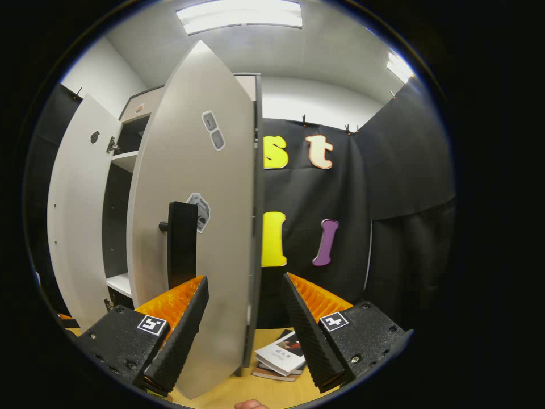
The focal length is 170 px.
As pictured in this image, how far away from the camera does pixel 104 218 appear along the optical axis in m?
0.349

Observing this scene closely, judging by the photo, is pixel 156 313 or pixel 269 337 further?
pixel 269 337

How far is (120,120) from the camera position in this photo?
0.349 metres

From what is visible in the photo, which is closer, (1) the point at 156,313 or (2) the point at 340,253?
(1) the point at 156,313

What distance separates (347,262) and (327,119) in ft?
3.320

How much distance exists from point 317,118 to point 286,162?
1.597ft

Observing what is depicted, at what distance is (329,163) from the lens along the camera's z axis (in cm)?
88.2

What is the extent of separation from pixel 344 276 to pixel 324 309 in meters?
0.916

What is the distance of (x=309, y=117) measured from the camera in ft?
3.118

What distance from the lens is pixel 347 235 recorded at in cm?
85.0

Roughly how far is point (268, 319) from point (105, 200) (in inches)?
39.50

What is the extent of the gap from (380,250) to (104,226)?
127.0cm

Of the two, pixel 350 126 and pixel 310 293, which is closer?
pixel 310 293

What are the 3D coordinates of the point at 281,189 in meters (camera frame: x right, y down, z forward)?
(0.044, -0.082, 0.827)

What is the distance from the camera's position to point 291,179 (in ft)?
2.752

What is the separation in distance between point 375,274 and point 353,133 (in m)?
0.996

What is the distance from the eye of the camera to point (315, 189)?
2.763ft

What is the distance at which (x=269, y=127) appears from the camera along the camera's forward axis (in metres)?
0.869

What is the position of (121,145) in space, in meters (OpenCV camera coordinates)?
(-0.525, -0.271, 0.397)

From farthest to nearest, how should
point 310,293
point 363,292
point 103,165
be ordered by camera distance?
point 363,292
point 103,165
point 310,293

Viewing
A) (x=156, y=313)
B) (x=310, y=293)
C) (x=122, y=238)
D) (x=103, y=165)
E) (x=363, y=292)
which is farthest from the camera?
(x=363, y=292)

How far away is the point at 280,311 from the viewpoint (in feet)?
2.474

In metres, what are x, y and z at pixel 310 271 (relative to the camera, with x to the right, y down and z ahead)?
(0.208, 0.375, 0.802)
